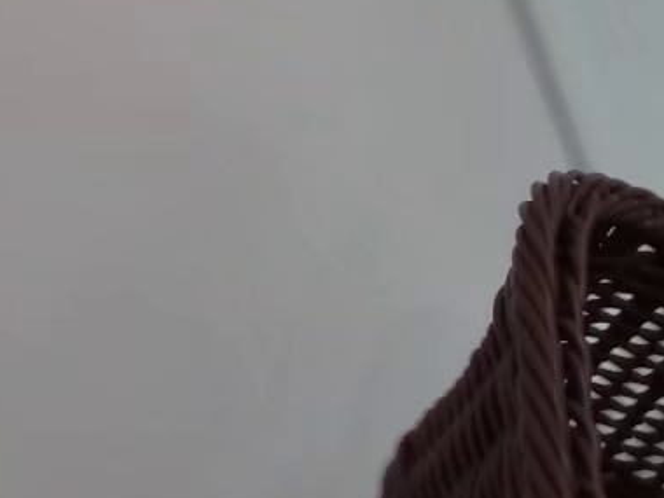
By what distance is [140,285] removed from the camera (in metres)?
0.362

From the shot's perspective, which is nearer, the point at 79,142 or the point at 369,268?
the point at 79,142

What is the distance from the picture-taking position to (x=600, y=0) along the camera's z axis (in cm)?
44.7

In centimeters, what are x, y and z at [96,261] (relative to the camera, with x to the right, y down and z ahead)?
(-7.8, 0.4, 35.0)

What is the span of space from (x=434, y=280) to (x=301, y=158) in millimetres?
94

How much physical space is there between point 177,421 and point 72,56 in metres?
0.141

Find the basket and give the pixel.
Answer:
[565, 413]

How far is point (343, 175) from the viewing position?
39.7 centimetres

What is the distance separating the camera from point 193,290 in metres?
0.375

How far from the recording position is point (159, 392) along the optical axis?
38.1cm

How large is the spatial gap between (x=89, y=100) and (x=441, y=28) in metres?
0.141

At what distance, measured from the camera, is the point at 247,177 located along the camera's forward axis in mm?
373

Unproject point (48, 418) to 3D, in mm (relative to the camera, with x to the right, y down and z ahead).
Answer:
(-96, 58, 358)

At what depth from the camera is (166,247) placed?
1.192 ft

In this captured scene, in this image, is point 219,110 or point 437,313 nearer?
point 219,110

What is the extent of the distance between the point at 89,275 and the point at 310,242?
0.087m

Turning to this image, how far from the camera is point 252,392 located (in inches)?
16.00
